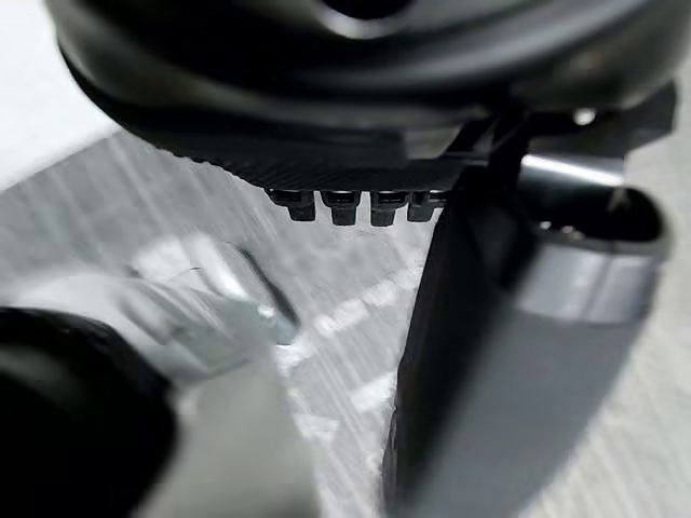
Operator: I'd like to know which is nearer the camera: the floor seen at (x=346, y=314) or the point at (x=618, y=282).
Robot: the point at (x=618, y=282)
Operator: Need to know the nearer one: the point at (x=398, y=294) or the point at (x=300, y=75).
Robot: the point at (x=300, y=75)
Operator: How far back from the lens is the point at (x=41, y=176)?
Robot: 527 millimeters
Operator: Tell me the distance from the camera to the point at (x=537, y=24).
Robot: 39 millimeters
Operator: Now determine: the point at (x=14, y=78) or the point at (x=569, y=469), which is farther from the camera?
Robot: the point at (x=569, y=469)
